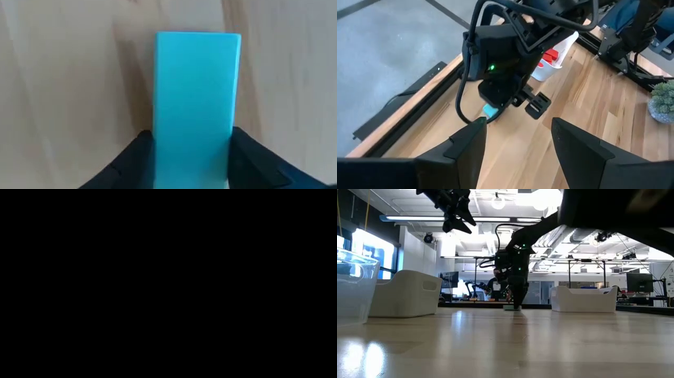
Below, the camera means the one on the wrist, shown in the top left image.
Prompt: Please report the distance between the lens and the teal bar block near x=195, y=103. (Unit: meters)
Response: about 0.09 meters

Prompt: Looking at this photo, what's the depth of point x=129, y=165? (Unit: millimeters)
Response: about 74 millimeters

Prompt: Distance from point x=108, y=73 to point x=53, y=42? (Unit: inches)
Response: about 1 inch

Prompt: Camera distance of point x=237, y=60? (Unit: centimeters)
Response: about 9 centimeters

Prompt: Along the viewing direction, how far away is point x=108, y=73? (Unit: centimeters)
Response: about 11 centimeters

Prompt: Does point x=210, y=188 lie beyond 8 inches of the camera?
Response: no

